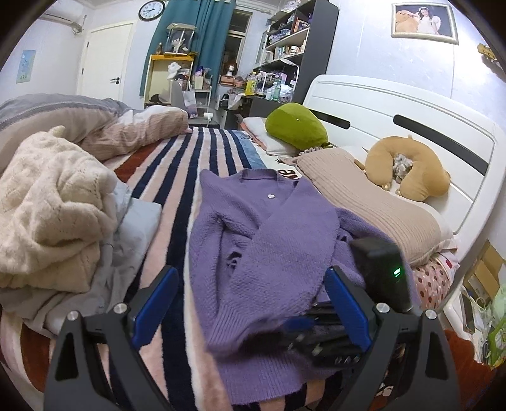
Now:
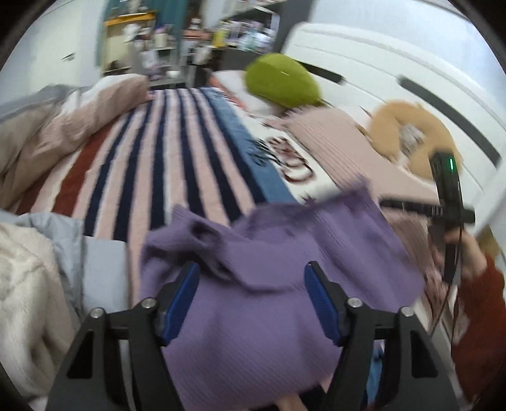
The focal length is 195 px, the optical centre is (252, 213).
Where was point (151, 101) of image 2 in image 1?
[189, 134]
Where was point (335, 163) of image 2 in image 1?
[329, 187]
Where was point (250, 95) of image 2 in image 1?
[270, 137]
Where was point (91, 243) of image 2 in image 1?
[136, 201]
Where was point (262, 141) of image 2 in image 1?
[274, 171]
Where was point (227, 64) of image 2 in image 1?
[254, 112]
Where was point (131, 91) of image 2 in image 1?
[175, 121]
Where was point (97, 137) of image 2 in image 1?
[144, 150]
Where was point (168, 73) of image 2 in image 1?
[204, 114]
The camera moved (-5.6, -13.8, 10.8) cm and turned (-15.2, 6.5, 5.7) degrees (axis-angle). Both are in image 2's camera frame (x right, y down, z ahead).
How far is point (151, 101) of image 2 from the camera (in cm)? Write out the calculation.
Same point in image 1: (189, 134)
Lens distortion: too large to triangulate
Estimated depth: about 71.7 cm
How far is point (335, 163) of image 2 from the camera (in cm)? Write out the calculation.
Same point in image 1: (329, 187)
Lens distortion: too large to triangulate
Estimated depth: about 49.5 cm
